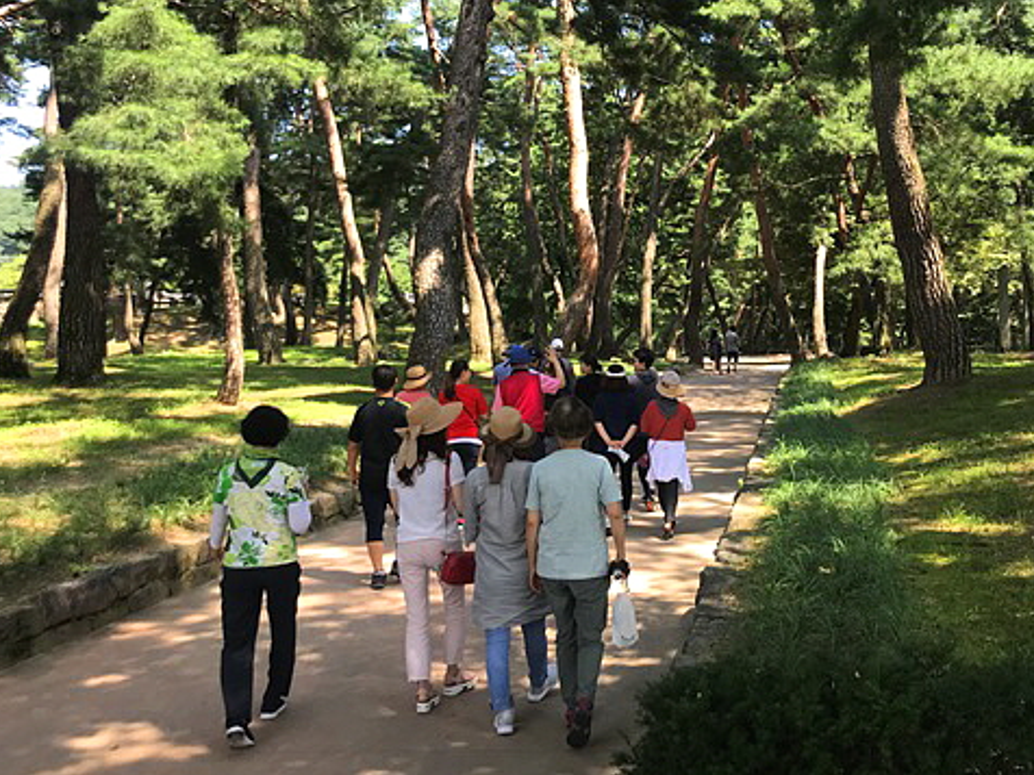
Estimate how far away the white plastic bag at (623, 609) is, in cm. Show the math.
Opposite edges: (623, 577), (626, 649)
Real size ≈ 34.2 cm
Size in pixels = √((626 - 623)² + (649 - 577)²) = 72 px
Focal length ≈ 1130 px
Depth = focal length × real size / size in pixels = 1130 × 34.2 / 72 = 536.8 cm
